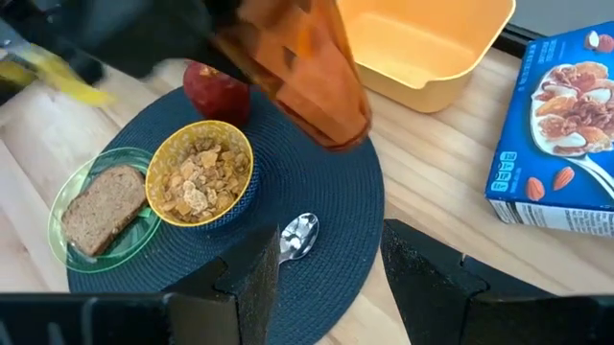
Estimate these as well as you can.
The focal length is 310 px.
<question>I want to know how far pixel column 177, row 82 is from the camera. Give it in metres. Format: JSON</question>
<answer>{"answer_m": 0.463}</answer>
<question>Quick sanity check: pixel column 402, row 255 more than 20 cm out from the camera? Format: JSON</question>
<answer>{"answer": false}</answer>
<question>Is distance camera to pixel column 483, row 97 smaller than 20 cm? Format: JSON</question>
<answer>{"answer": false}</answer>
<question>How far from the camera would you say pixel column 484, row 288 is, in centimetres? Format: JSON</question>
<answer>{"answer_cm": 6.0}</answer>
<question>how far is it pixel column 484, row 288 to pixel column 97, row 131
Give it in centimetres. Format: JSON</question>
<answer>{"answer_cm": 52.3}</answer>
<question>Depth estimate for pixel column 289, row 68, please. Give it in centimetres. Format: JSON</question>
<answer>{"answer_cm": 20.7}</answer>
